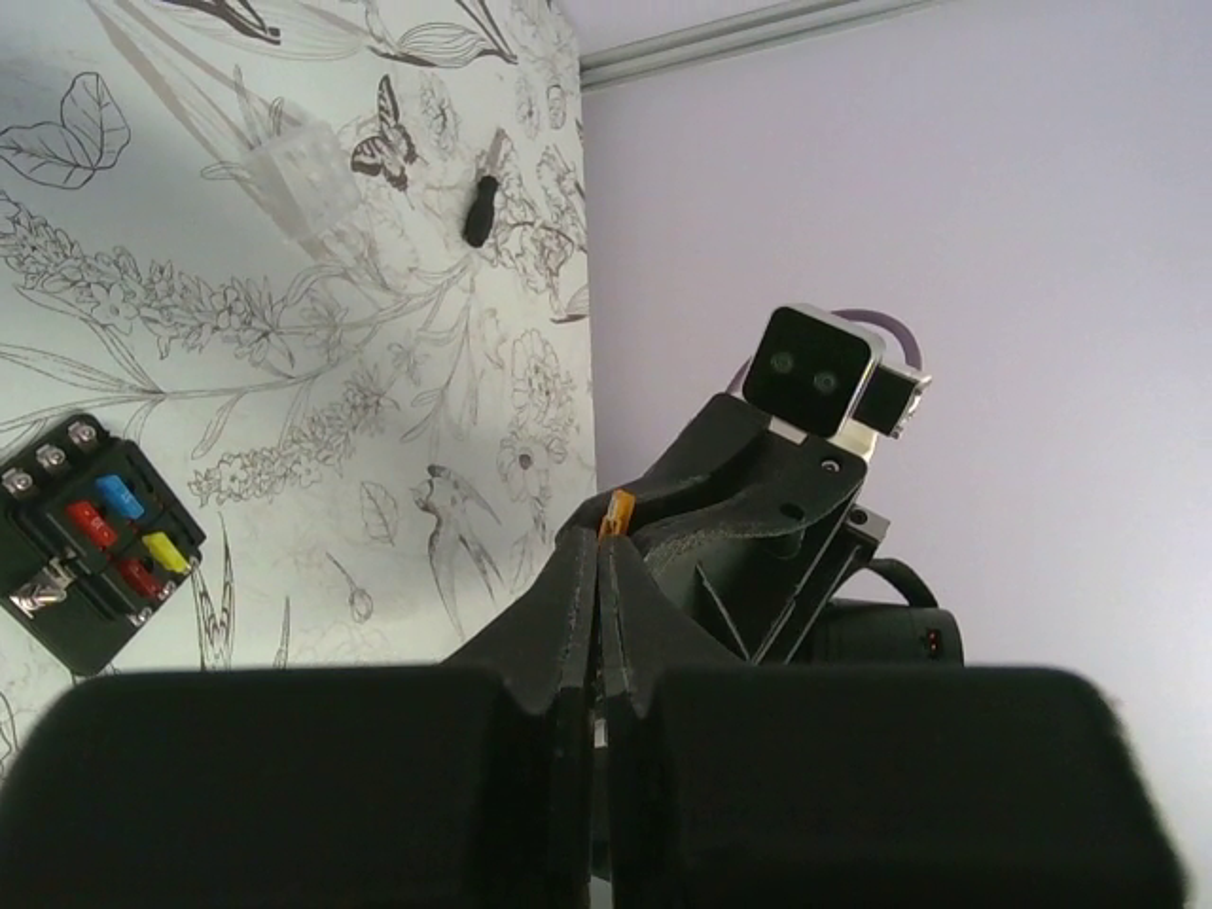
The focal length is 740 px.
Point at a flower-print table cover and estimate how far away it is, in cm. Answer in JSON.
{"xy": [355, 387], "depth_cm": 46.1}
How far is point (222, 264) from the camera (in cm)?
37.2
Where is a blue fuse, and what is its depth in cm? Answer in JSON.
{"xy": [116, 493], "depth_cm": 28.5}
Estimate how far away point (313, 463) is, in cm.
42.4
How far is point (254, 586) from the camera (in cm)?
38.0
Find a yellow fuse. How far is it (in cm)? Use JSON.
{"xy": [165, 553], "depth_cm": 30.3}
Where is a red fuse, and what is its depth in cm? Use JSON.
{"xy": [82, 512], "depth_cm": 27.2}
